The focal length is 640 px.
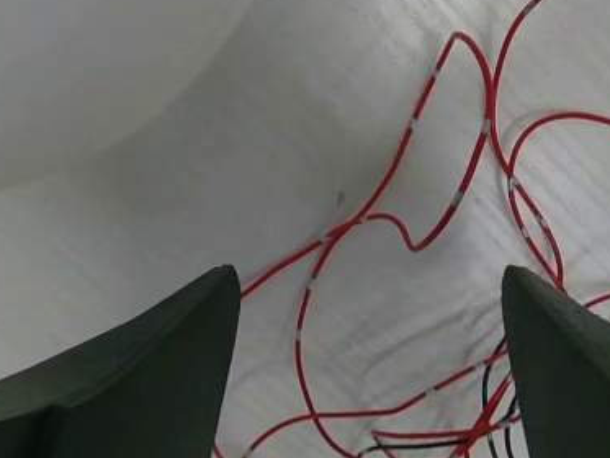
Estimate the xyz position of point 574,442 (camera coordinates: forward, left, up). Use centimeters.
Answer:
(9.4, -4.0, -3.2)

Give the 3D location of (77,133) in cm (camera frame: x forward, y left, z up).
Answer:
(16.3, 5.6, 2.4)

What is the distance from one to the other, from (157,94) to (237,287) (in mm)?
51

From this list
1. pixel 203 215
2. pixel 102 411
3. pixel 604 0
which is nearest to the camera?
pixel 102 411

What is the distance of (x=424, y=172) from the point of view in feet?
0.53

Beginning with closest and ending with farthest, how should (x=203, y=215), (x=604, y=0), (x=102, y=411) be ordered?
(x=102, y=411) < (x=604, y=0) < (x=203, y=215)

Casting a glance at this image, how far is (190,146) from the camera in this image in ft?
0.53

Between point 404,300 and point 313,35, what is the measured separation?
7.3cm

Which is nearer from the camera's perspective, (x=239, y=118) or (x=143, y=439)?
(x=143, y=439)

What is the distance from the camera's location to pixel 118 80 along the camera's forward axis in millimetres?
158

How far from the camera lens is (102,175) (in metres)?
0.17

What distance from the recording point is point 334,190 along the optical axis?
0.537 feet

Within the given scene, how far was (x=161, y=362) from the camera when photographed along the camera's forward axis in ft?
0.33

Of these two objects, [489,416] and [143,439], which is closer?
[143,439]

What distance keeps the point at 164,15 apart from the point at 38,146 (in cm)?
4.6

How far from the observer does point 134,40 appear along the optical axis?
0.15 metres

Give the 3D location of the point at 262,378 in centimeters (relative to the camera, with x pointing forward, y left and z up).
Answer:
(18.5, 1.3, -4.2)

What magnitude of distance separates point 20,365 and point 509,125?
0.15 metres

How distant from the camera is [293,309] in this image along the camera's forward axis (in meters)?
0.18

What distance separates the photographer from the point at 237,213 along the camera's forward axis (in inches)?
6.60

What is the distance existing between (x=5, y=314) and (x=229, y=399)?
0.213 feet

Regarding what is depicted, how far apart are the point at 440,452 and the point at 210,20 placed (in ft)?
0.45

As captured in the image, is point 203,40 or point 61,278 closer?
point 203,40
